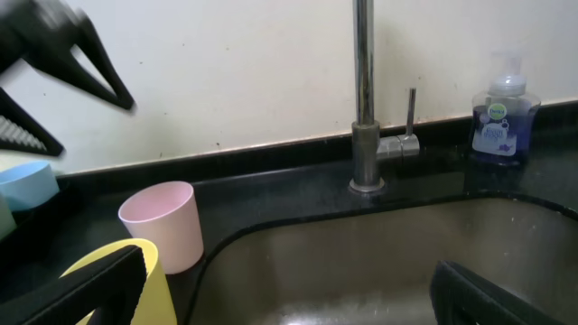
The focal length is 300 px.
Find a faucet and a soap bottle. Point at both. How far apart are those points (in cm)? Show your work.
Faucet: pixel (374, 149), depth: about 40.2 cm
Soap bottle: pixel (507, 106), depth: about 41.2 cm
Gap in the image plane: about 20.0 cm
Depth gap = 41.2 - 40.2 = 1.0 cm
Straight-line distance = sqrt(gap in the image plane^2 + depth gap^2) = sqrt(20.0^2 + 1.0^2) = 20.0 cm
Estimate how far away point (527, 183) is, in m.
0.389
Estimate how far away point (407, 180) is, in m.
0.434
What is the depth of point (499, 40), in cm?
45.2
